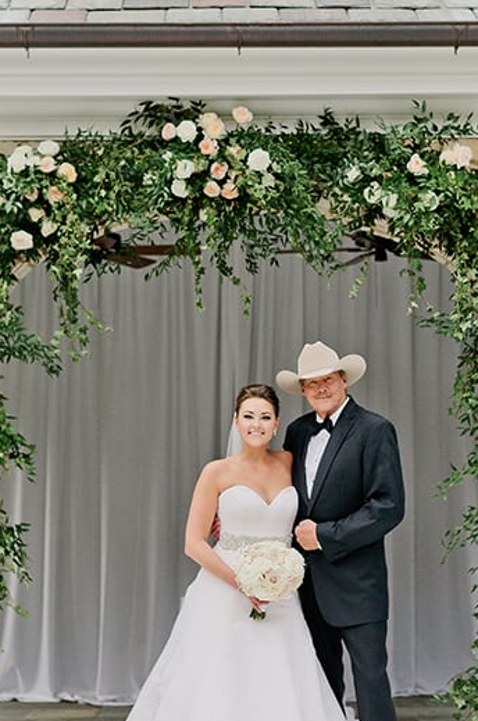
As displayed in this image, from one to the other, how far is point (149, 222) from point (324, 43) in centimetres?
114

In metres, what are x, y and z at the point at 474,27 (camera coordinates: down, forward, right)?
(-1.49, 5.23, 1.05)

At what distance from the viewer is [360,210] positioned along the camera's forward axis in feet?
18.1

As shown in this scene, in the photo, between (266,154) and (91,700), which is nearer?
(266,154)

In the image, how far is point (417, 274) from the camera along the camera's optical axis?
5.80m

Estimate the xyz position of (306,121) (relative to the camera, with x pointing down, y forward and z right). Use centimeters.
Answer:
(-115, 566, 33)

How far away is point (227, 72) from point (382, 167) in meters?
0.84

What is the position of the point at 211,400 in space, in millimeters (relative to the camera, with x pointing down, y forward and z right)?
(277, 8157, -186)

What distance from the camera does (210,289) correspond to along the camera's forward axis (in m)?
8.26

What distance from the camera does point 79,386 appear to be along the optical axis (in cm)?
811

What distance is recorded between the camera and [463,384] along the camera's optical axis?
18.2 feet

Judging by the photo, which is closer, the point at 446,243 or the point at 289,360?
the point at 446,243

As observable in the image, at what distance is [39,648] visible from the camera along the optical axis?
7991mm

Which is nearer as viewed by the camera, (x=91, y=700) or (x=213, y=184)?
(x=213, y=184)

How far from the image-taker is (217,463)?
508 cm

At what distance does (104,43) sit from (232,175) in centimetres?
82

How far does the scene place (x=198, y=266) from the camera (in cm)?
552

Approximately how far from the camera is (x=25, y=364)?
7.99 meters

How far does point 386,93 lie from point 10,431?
2345 mm

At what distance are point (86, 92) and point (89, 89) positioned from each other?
18 mm

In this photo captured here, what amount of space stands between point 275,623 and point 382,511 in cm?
63
